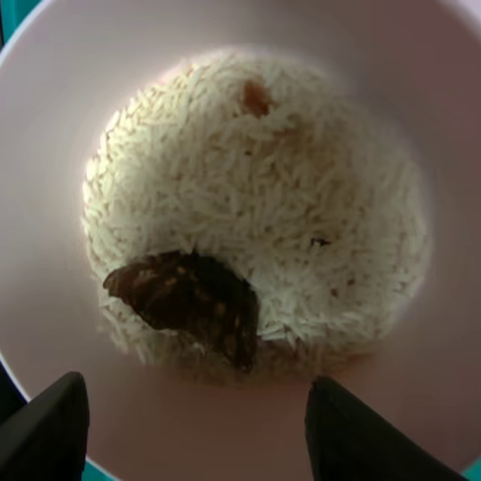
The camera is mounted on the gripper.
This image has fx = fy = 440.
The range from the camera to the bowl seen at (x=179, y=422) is four inches.
